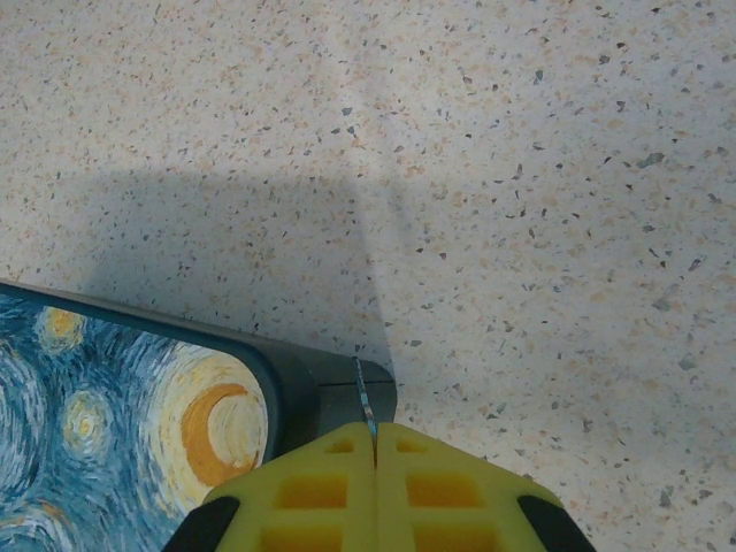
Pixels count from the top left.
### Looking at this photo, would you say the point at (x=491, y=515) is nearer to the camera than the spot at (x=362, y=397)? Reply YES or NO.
YES

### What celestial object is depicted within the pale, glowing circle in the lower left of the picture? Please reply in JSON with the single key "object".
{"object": "crescent moon"}

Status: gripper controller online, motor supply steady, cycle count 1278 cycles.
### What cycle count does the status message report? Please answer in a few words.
1278 cycles.

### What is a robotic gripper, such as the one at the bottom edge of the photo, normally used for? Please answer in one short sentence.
It is normally used for grasping and moving objects.

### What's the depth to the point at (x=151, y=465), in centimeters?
The point at (x=151, y=465) appears at a camera distance of 9.0 centimeters.

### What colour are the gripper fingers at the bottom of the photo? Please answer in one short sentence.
The gripper fingers are yellow.

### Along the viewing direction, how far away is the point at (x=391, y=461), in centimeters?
Seen from the camera, the point at (x=391, y=461) lies at a depth of 7.4 centimeters.

